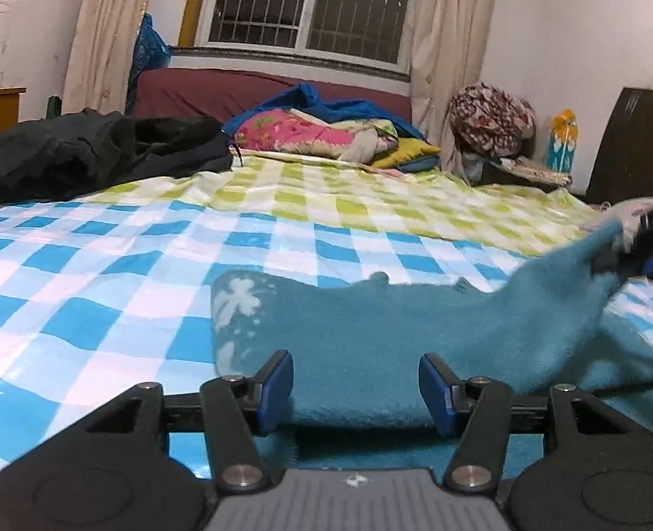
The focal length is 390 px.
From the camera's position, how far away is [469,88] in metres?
1.829

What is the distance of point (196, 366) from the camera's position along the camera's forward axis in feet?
0.780

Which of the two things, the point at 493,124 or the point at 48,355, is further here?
the point at 493,124

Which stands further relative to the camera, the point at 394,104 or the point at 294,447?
the point at 394,104

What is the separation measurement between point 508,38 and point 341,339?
254.2 cm

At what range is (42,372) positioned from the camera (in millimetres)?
200

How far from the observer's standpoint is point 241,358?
210mm

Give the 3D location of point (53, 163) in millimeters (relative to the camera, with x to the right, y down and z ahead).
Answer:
(-463, -170, 522)

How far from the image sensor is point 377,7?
2.037 meters

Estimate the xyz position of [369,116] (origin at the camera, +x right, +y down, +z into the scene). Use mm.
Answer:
(204, -744, 1850)

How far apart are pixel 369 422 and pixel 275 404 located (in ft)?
0.255

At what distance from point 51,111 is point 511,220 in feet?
7.537

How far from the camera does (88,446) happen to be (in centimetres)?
6.1

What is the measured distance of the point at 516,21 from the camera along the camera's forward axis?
6.292 ft

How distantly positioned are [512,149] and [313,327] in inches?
77.01

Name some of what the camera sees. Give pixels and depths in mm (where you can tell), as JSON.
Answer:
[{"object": "blue-checked bed sheet", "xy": [92, 273], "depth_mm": 335}, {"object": "teal fuzzy sweater", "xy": [379, 325]}, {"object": "sleeve", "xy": [551, 293]}, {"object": "black jacket", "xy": [81, 152], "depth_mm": 536}]

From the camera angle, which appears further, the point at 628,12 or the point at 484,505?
the point at 628,12

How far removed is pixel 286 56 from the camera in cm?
201.0
